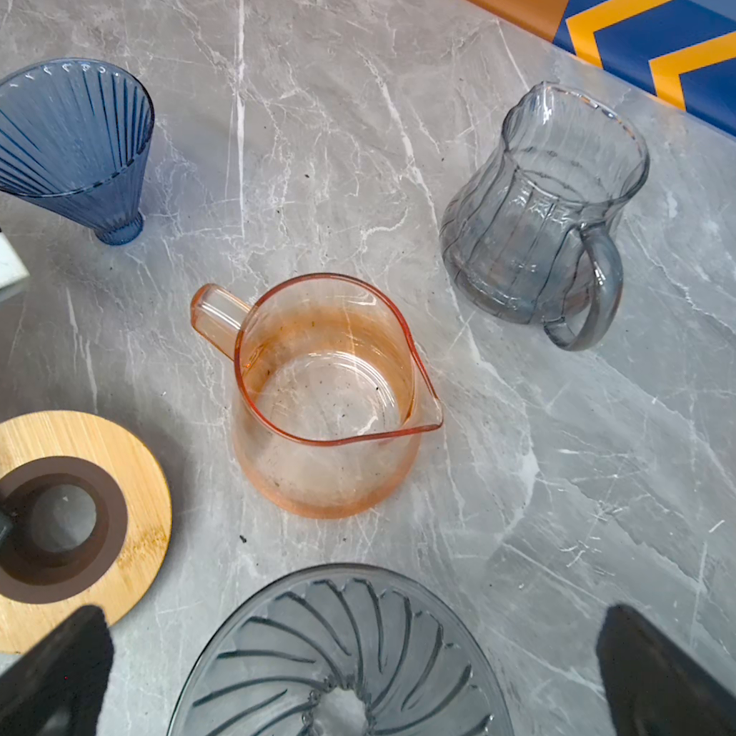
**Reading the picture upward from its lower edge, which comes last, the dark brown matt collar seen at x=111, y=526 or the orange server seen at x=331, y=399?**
the orange server

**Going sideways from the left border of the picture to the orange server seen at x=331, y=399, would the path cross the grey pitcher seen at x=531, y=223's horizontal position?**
no

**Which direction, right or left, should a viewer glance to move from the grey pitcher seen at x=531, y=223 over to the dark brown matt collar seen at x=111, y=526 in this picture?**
left

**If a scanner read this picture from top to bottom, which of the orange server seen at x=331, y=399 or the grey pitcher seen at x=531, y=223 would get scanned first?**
the grey pitcher

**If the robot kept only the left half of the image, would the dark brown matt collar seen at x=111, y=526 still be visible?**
yes

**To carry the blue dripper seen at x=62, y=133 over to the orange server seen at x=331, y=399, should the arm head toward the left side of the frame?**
no

